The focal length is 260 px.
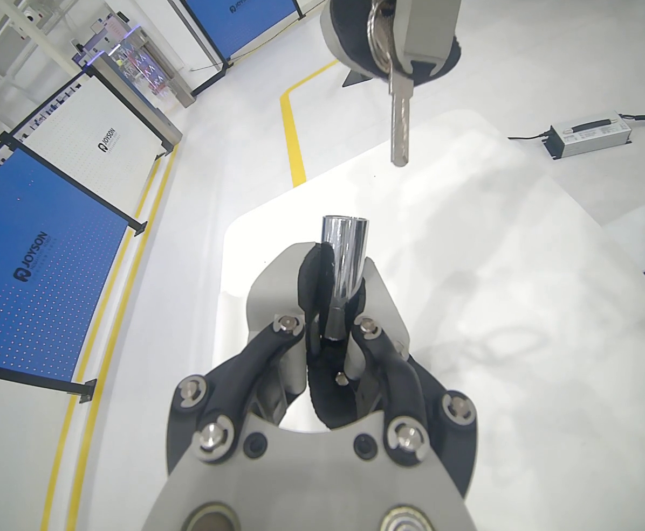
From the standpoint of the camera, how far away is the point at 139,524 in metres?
0.970

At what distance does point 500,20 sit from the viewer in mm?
1669

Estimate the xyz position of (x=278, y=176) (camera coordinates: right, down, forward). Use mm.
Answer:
(-322, -645, 1851)

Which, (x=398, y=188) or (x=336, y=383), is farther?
(x=398, y=188)

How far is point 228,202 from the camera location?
1.969m

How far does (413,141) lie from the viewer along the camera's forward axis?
0.519m

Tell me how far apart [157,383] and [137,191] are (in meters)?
2.186

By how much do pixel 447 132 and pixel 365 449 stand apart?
57.1cm

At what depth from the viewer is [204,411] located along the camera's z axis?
6.8cm

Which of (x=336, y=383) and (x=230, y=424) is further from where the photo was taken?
(x=336, y=383)

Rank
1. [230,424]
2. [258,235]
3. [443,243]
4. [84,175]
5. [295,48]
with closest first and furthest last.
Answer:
1. [230,424]
2. [443,243]
3. [258,235]
4. [84,175]
5. [295,48]

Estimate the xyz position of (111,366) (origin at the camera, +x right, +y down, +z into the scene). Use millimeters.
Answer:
(-1400, 673, 1607)

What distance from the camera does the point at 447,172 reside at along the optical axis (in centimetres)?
44.7

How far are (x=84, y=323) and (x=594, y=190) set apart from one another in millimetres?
2907

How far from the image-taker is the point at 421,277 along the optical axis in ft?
1.236

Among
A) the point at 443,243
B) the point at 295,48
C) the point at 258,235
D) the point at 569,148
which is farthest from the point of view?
the point at 295,48

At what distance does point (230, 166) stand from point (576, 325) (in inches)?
97.85

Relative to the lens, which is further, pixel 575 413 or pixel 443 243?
pixel 443 243

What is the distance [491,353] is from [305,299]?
0.973 ft

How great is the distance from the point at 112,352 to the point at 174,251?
81.9 centimetres

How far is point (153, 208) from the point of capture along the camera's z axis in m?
2.622

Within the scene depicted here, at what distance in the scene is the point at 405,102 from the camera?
0.103m

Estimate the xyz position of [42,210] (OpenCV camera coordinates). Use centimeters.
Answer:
(-203.0, -39.8, 167.6)
